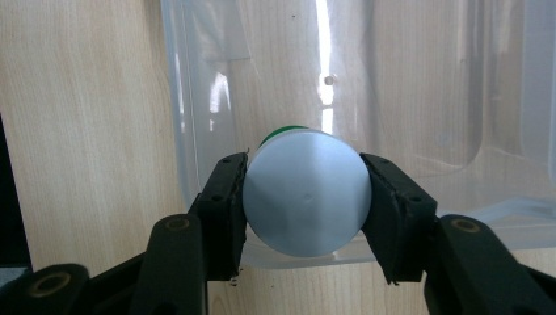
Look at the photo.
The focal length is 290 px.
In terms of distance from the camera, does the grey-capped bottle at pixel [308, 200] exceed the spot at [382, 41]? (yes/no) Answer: no
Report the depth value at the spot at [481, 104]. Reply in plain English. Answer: Seen from the camera, the spot at [481, 104] lies at a depth of 0.20 m.
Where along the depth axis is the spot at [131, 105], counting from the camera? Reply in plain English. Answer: From the viewpoint of this photo, the spot at [131, 105] is 0.20 m away.
